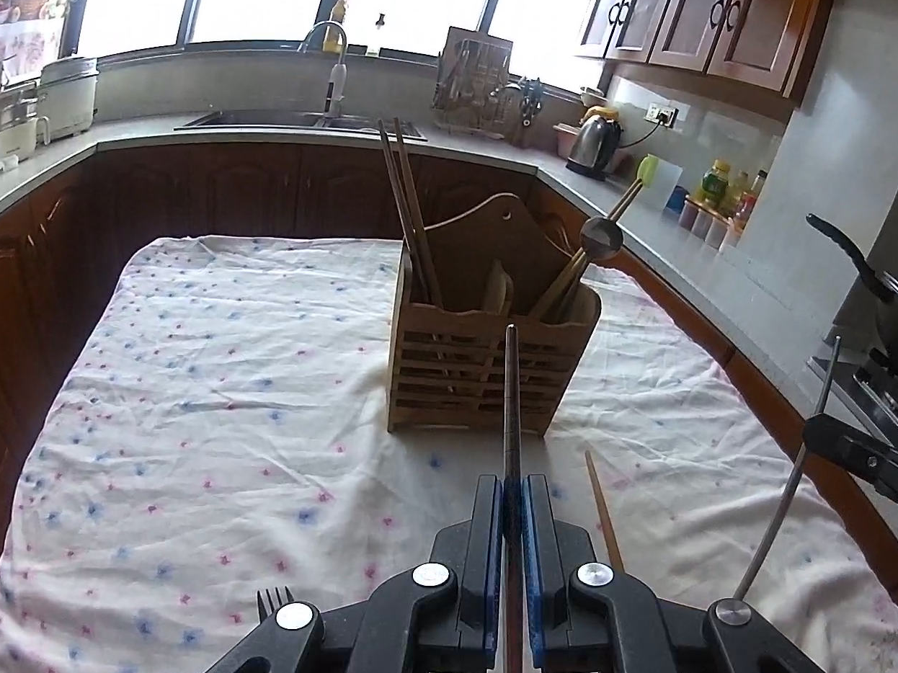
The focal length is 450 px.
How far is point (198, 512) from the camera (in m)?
0.231
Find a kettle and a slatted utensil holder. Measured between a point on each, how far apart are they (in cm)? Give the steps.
Kettle: pixel (595, 144), depth ~ 133.7 cm
Slatted utensil holder: pixel (447, 359), depth ~ 32.1 cm
Offset in the image plane ~ 83.6 cm
Depth offset = 133.7 - 32.1 = 101.6 cm
Distance = sqrt(offset in the image plane**2 + depth offset**2) = sqrt(83.6**2 + 101.6**2) = 131.6 cm
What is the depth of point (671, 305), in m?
0.780
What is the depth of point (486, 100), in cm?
141.9
